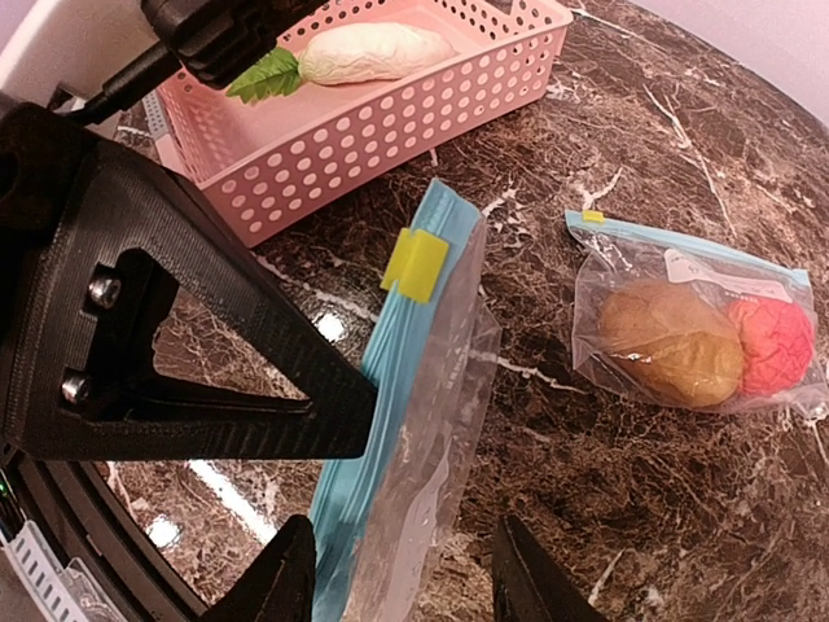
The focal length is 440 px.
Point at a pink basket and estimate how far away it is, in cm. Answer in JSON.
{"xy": [389, 118], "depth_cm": 25.7}
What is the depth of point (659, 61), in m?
0.352
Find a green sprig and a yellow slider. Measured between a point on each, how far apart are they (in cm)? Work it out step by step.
Green sprig: pixel (266, 75), depth ≈ 32.7 cm
Yellow slider: pixel (415, 264), depth ≈ 9.3 cm
Difference across the image ≈ 22.2 cm
Depth difference = 32.7 - 9.3 = 23.4 cm
Straight-line distance = √(difference across the image² + depth difference²) = √(22.2² + 23.4²) = 32.3 cm
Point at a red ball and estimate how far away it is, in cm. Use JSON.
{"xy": [771, 345], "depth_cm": 18.3}
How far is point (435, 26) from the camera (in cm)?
37.6
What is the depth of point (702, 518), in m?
0.205
